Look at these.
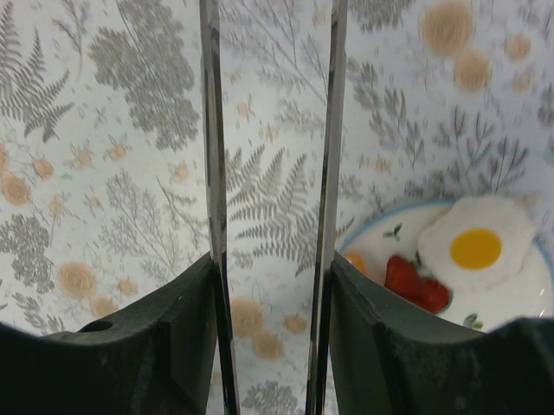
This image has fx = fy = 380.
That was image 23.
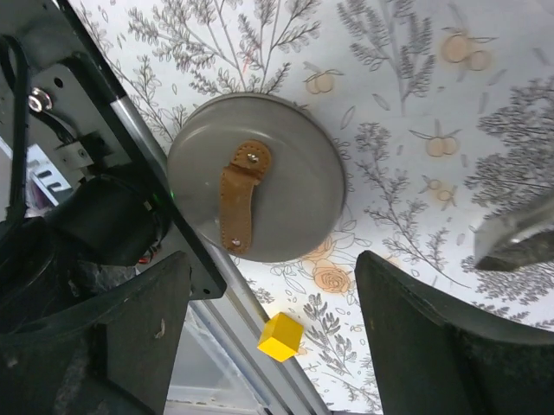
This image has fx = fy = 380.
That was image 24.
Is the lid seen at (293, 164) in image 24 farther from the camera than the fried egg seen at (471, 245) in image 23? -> nope
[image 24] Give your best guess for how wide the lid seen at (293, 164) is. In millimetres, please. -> 103
